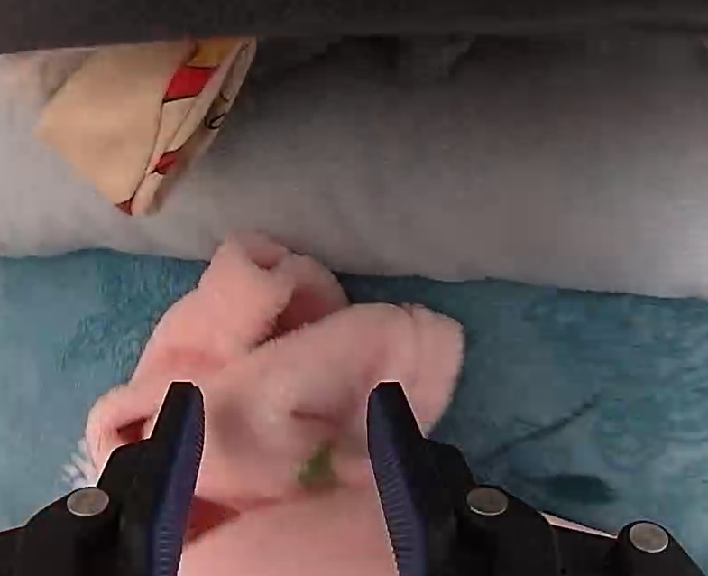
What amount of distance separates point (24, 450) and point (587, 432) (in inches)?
10.34

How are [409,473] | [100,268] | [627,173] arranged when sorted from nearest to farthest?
1. [409,473]
2. [627,173]
3. [100,268]

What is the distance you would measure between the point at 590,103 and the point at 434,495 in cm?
8.7

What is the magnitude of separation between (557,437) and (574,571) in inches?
3.13

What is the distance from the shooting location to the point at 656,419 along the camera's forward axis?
5.26 inches

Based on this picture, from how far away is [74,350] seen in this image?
23.4 cm

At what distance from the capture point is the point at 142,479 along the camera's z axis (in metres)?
0.083

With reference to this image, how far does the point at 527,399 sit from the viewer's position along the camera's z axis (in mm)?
150

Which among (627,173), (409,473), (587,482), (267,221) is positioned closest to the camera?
(409,473)

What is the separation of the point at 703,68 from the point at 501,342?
9.2 centimetres

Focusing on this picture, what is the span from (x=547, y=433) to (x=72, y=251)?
8.11 inches

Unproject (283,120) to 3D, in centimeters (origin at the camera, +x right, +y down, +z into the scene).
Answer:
(-1.9, -4.5, 14.5)

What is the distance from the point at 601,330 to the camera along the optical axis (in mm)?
143

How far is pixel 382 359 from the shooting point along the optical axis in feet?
0.457

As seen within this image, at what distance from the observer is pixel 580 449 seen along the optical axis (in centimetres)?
14.2

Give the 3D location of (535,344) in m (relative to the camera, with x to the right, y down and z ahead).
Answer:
(0.052, 0.016, 0.151)

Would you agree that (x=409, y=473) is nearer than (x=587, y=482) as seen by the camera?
Yes

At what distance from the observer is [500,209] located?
13.4cm

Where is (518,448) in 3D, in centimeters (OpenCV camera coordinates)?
(4.8, 4.6, 15.0)

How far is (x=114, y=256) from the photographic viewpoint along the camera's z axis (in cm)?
22.6

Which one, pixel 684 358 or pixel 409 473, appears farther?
pixel 684 358

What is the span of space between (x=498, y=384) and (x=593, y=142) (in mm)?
73

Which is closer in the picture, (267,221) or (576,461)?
(576,461)
